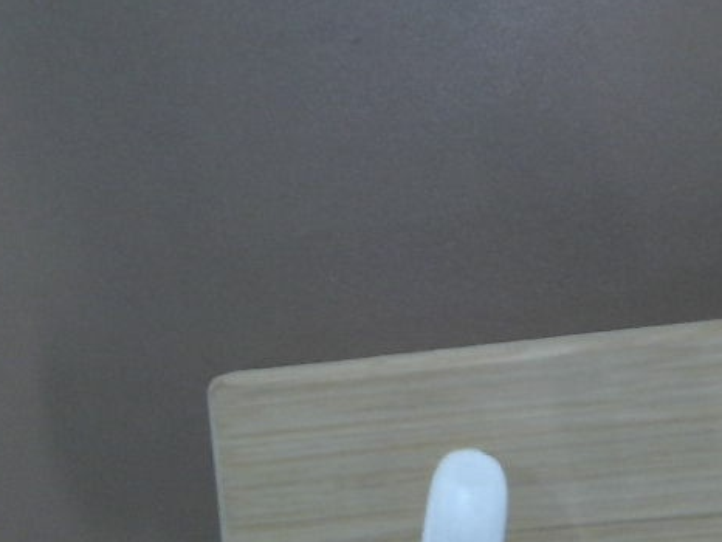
How far away from the viewer does the surface at <433, 158> sit in millimeters? Leave out the unit.

184

How far apart are the surface at <251, 146> and the surface at <416, 169> in real space, point to point in millimeters? Leave out the unit.

44

How far into the scene is the surface at <251, 146>, counting from the camera in millimeters? Leave out the unit.

191

Estimate the distance that separates the surface at <530, 152> and the surface at <270, 2>. I need it in millimeters. Leave out the unit.

79

What's the camera's distance to the surface at <270, 2> in millimeters? Leave out the unit.

192

